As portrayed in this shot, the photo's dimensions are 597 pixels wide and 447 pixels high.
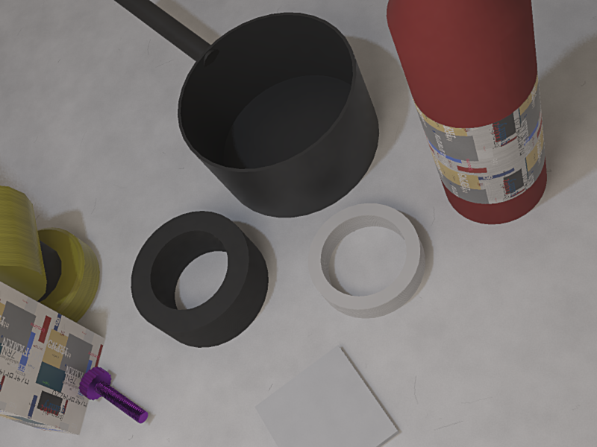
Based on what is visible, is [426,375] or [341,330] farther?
[341,330]

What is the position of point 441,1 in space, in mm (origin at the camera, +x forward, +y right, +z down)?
(426, 81, -127)

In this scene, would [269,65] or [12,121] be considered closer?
[269,65]

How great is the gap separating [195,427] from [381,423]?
16.7 cm

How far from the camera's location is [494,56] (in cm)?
44.9

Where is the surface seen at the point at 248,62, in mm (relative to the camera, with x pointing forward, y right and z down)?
(747, -49, -161)

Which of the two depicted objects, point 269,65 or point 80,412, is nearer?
point 80,412

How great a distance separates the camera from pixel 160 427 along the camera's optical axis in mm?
662

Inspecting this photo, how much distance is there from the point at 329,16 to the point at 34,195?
0.380 metres

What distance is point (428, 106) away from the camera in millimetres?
507

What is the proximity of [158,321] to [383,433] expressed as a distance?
214 mm

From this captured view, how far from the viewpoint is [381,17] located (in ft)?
2.564

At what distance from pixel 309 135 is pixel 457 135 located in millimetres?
242

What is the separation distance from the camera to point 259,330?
0.672 meters

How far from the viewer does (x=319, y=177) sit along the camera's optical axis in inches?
25.90

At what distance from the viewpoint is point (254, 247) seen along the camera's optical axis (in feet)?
2.249

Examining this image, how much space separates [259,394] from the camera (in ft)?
2.117
